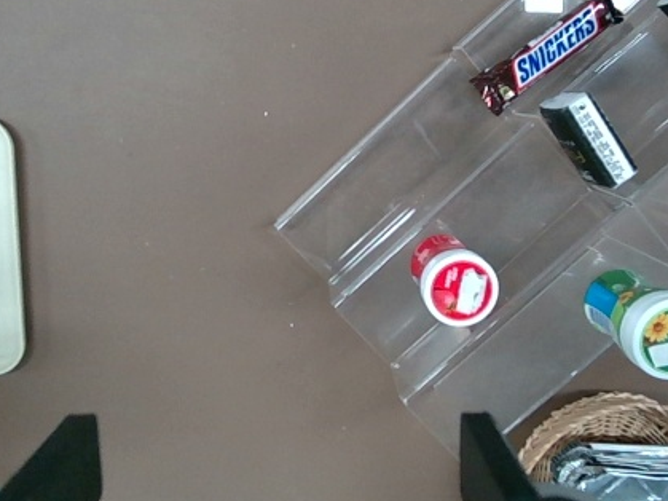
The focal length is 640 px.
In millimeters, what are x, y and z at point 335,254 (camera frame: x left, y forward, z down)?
(-1, 609, 3)

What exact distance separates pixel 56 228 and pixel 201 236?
0.463 feet

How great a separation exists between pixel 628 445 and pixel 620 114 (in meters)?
0.306

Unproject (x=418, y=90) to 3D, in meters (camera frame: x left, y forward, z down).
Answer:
(-0.078, 0.572, -0.147)

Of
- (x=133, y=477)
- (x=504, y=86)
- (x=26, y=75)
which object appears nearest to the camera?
(x=504, y=86)

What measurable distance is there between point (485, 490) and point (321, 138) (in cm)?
49.2

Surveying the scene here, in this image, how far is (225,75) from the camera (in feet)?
1.893

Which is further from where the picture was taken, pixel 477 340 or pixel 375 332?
pixel 375 332

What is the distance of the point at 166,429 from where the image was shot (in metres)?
0.658

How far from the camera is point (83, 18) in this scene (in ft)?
1.860

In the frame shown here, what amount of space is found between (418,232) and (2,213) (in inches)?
15.64

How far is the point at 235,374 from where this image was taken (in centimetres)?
64.1

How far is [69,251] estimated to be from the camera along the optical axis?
615 mm

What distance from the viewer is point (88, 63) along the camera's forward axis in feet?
1.891

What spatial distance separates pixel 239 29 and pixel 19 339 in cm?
37.3

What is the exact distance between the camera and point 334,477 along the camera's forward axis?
667 mm

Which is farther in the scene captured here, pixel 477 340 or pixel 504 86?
pixel 477 340

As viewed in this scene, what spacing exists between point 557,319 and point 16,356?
51.3cm

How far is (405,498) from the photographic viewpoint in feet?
2.201

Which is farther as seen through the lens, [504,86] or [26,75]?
[26,75]

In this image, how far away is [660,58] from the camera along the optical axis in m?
0.568

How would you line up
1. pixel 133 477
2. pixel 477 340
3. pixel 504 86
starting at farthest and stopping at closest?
pixel 133 477
pixel 477 340
pixel 504 86

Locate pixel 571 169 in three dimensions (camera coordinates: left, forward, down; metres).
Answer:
(-0.222, 0.593, -0.076)
